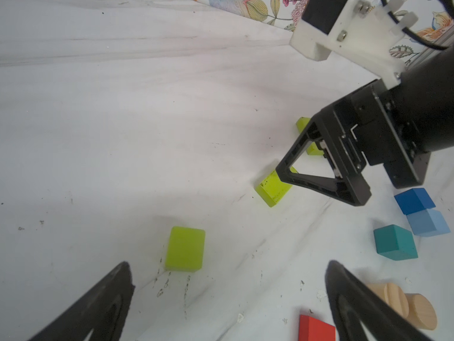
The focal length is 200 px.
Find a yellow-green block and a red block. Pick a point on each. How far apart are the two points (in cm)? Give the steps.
Yellow-green block: at (184, 258), depth ≈ 16.4 cm
Red block: at (310, 330), depth ≈ 18.1 cm
Gap in the image plane ≈ 13.1 cm
Depth gap = 18.1 − 16.4 = 1.7 cm
Straight-line distance = √(gap in the image plane² + depth gap²) = √(13.1² + 1.7²) = 13.2 cm
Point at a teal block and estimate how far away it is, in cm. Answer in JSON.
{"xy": [393, 238], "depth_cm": 25.1}
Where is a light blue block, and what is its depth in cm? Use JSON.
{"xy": [428, 223], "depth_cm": 28.6}
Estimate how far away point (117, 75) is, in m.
0.271
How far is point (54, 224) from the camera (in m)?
0.172
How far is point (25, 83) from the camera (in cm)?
22.5
